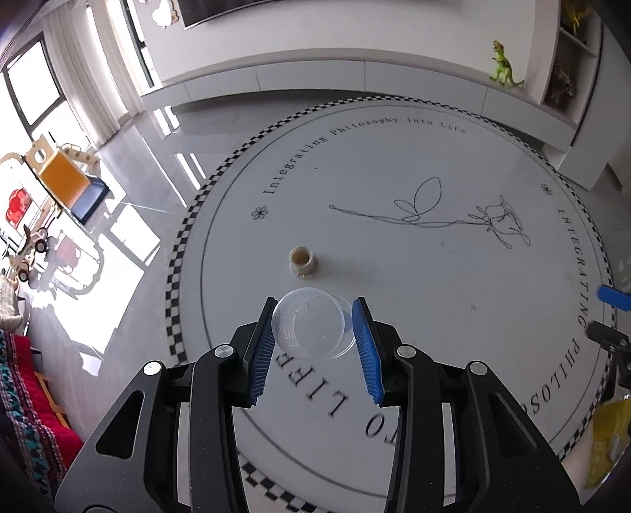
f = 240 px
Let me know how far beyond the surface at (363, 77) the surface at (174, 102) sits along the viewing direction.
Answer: 0.429 metres
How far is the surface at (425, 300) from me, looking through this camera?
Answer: 0.241 metres
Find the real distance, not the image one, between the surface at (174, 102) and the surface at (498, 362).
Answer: 2.312 metres
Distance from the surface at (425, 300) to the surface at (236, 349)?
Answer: 0.219 metres
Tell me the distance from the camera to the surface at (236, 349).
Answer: 0.078 metres
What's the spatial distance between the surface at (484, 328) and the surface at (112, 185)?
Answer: 2.247 metres
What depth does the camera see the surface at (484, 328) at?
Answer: 0.212 metres
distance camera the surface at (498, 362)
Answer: 0.189 metres
